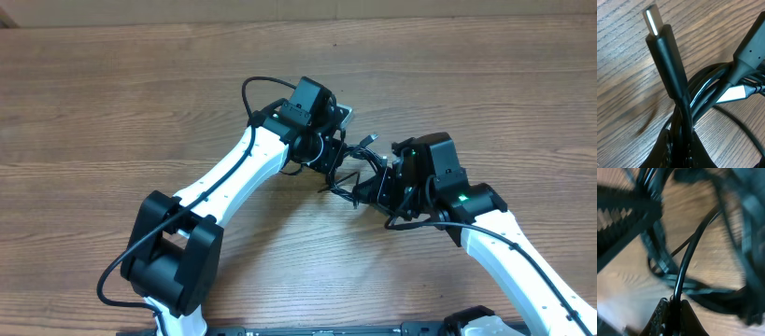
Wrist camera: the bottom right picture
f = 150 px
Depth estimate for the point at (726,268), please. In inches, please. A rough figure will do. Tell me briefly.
Estimated at 8 inches.
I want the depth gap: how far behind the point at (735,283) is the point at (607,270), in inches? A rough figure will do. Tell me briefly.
Roughly 13 inches.
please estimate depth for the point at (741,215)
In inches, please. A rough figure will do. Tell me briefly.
Looks like 7 inches.
